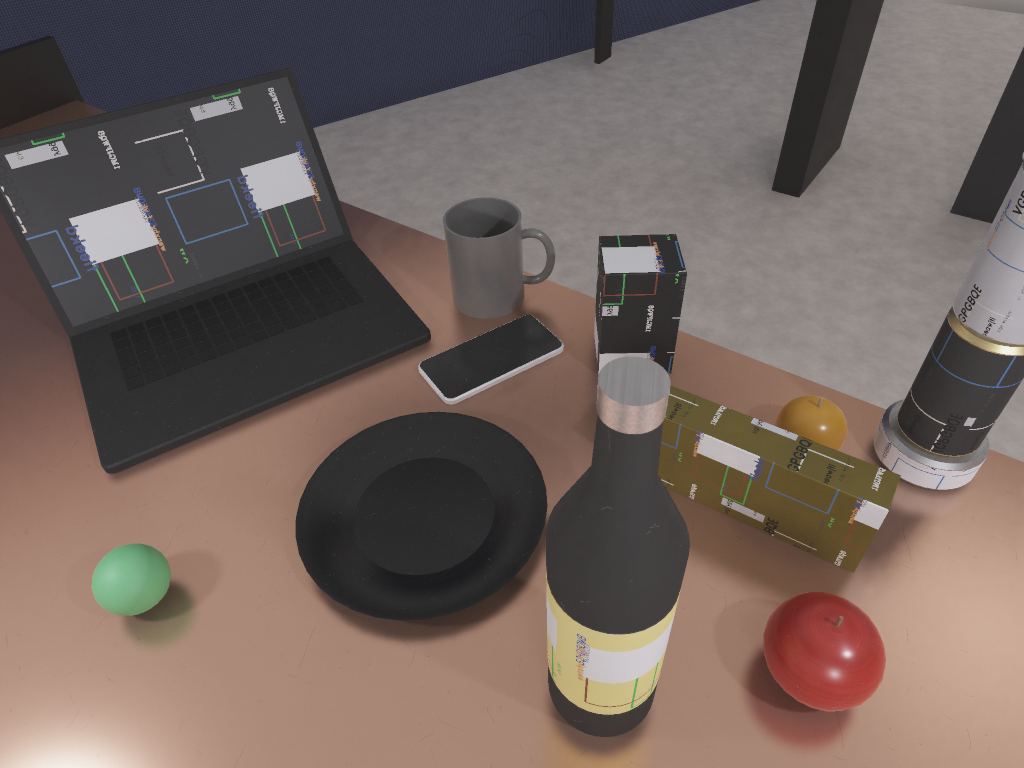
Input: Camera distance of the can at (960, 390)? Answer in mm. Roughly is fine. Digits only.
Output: 542
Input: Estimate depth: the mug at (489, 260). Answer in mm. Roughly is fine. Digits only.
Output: 749
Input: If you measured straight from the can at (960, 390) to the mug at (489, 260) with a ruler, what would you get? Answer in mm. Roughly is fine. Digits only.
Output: 446
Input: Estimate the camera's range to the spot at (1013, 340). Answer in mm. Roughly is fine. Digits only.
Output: 500
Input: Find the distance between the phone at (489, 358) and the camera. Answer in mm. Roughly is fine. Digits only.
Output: 743
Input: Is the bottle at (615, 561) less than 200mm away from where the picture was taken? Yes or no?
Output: No.
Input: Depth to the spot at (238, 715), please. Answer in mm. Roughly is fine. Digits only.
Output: 497
